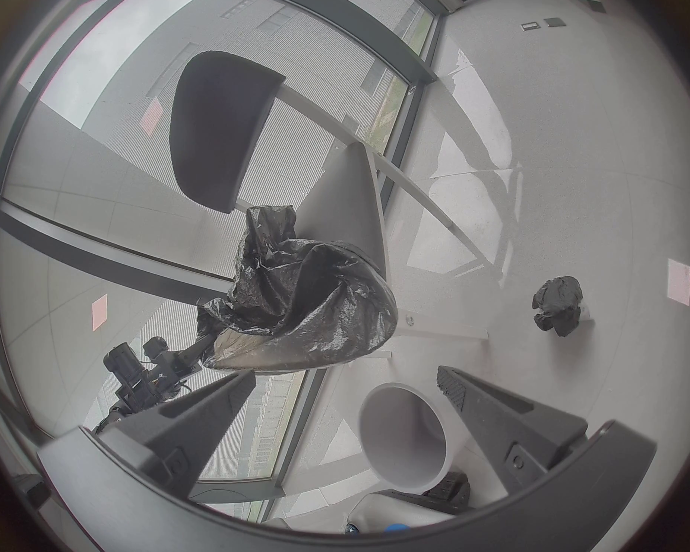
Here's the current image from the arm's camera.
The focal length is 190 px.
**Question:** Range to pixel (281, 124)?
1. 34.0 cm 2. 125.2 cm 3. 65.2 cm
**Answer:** 3

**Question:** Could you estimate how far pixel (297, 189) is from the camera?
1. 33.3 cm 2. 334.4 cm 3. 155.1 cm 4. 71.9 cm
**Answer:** 4

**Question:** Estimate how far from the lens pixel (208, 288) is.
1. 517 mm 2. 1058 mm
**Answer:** 1

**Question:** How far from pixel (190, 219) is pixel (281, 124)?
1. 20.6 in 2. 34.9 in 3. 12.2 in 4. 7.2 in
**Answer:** 1

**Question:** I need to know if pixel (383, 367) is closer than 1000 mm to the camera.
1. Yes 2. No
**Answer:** 1

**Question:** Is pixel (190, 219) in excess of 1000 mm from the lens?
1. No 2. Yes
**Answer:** 1

